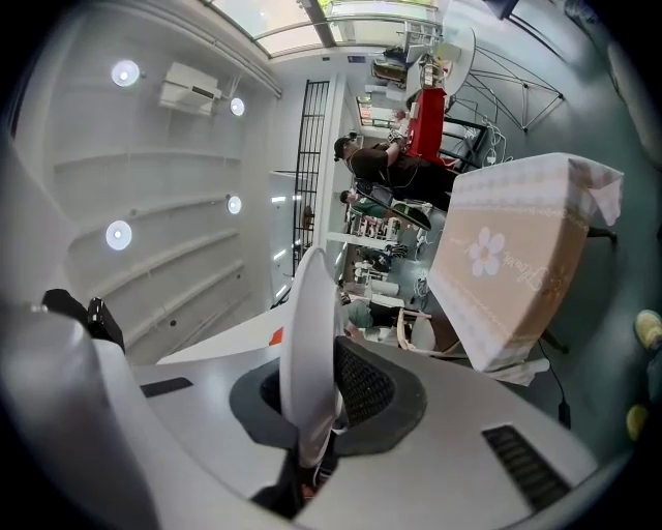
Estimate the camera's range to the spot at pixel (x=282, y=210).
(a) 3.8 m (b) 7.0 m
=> (b) 7.0 m
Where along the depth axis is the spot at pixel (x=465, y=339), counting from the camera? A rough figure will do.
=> 0.4 m
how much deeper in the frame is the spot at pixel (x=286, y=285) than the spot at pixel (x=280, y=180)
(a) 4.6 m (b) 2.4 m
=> (b) 2.4 m
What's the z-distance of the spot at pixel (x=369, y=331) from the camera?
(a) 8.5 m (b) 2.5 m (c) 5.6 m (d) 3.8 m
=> (b) 2.5 m
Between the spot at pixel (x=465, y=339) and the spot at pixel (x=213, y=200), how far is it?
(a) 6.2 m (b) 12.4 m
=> (a) 6.2 m
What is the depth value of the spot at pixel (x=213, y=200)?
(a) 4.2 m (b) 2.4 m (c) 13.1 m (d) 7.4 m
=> (a) 4.2 m
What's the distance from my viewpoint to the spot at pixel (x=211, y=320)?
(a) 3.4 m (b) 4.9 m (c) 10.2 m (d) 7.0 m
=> (b) 4.9 m
